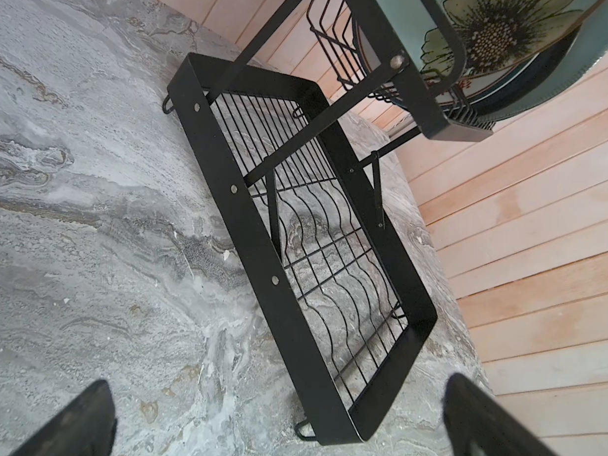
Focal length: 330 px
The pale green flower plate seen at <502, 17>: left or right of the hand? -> right
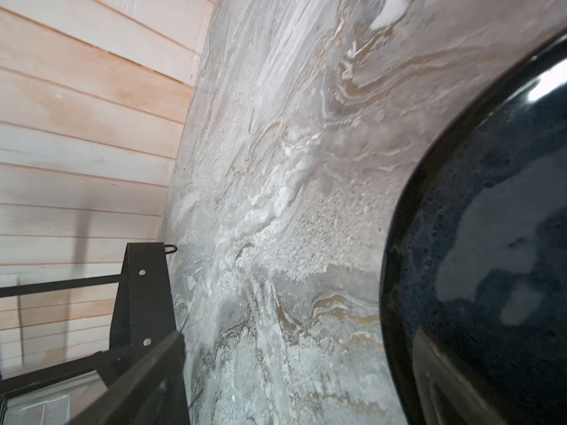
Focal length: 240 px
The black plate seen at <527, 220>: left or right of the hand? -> right
